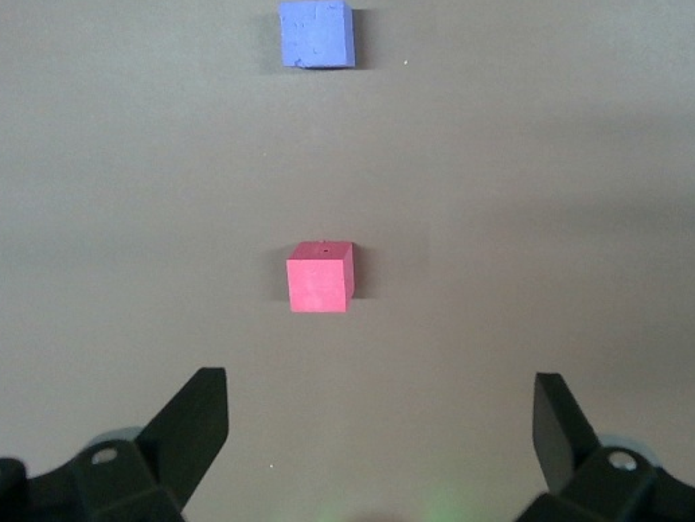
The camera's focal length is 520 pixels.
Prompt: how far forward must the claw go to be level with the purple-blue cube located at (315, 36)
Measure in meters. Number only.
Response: 0.338

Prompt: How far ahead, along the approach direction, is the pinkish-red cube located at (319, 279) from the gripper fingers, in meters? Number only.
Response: 0.374

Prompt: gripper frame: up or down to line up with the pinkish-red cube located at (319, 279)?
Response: down

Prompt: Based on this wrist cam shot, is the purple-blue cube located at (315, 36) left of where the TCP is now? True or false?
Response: True.

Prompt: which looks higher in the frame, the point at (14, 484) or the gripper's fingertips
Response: The gripper's fingertips.

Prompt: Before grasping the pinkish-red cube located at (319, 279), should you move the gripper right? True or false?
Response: False.

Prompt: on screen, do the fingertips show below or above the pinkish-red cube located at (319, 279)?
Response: Below.

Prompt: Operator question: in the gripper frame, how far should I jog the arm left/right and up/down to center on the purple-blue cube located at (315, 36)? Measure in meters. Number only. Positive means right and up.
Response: -0.083, 0.190

